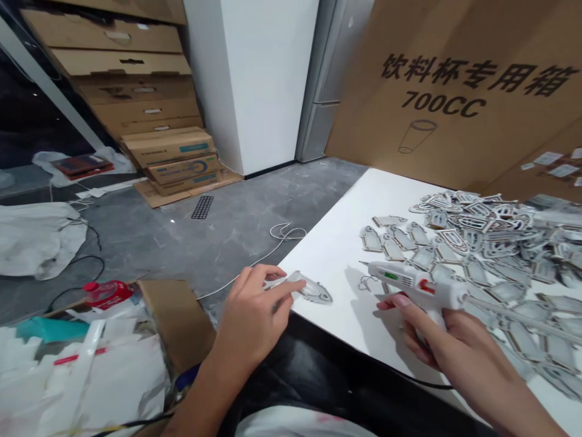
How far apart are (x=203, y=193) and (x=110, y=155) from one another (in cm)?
72.6

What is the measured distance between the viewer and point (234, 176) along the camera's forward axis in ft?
5.48

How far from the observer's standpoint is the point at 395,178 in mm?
611

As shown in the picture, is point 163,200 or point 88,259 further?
point 163,200

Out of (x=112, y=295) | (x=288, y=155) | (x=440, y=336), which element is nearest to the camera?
(x=440, y=336)

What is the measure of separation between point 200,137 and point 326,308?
142.1 centimetres

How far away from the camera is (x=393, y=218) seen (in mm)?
455

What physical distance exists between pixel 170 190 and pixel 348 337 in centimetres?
154.7

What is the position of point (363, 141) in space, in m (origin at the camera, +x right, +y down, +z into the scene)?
(0.215, -0.310, 0.596)

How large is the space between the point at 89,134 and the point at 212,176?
86.6 centimetres

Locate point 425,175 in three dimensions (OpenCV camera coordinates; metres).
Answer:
(0.397, -0.171, 0.600)

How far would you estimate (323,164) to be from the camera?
6.807 feet

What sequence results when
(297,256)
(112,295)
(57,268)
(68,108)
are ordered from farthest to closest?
1. (68,108)
2. (57,268)
3. (112,295)
4. (297,256)

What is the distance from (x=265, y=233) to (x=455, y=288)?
107.7 cm

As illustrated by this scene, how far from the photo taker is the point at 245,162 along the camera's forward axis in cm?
157.3

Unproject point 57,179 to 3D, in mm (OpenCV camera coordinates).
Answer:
(-1488, -328, 1155)

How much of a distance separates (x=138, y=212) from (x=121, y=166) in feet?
1.50

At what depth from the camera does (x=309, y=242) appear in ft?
1.26

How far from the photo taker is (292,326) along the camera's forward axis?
1.424 ft

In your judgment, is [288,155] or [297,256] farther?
[288,155]

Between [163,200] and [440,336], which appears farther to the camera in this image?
[163,200]

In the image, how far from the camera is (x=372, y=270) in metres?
0.29

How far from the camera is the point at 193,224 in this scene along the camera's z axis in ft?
4.10
